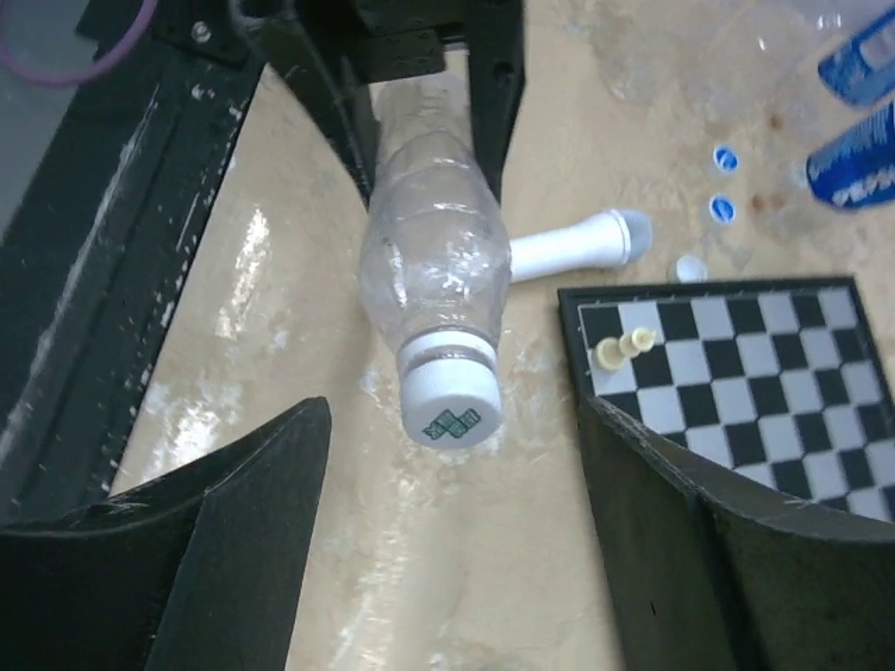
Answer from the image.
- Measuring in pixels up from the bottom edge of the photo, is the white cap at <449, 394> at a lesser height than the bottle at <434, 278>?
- Yes
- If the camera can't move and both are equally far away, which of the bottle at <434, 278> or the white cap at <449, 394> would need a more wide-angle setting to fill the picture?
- The bottle
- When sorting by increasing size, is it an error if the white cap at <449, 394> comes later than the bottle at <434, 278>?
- Yes
